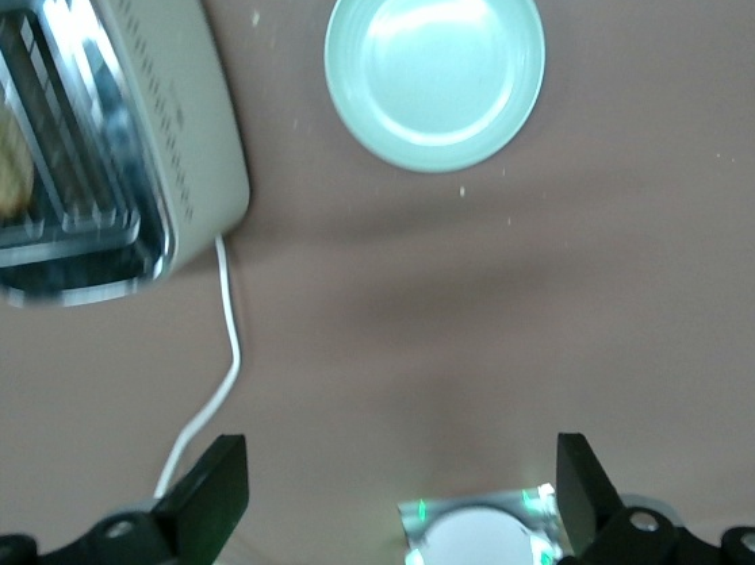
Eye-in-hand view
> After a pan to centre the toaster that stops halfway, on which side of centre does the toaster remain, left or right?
left
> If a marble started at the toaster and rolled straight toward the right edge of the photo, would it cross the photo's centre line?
yes
